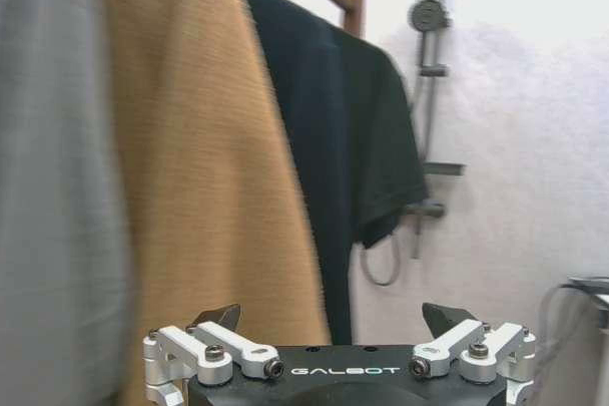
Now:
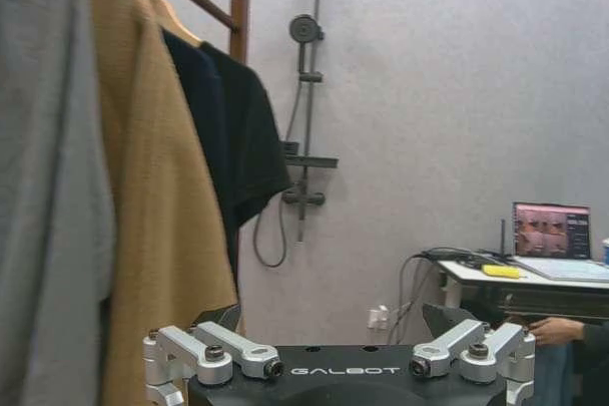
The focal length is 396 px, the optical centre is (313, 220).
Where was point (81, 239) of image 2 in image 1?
[54, 295]
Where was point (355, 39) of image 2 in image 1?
[488, 23]
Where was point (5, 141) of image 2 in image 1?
out of view
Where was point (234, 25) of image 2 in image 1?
[348, 5]
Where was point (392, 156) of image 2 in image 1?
[533, 161]
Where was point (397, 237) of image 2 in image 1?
[537, 259]
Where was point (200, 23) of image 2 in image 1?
hidden
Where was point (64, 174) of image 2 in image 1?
[21, 180]
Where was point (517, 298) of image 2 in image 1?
out of view
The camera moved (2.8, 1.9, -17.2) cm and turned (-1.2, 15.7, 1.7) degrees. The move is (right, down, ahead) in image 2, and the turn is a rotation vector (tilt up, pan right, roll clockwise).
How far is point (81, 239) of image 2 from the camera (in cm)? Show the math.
In image 1: (54, 295)
Lens distortion: small
With the camera's turn undone = (54, 295) rotated by (1.2, -15.7, -1.7) degrees = (-135, 317)
Parallax in x = -135 - 81 = -216 px
Pixels from centre = -135 - 313 = -448 px
Depth = (focal length * move right - pixels from centre * move ahead) / parallax = (396 * 2.8 - (-448) * (-17.2)) / (-216) = (1108.8 - 7705.6) / (-216) = -6596.8 / (-216) = 30.5 cm
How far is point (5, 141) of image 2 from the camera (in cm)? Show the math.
In image 1: out of view, so can't triangulate
Estimated depth: about 31.9 cm
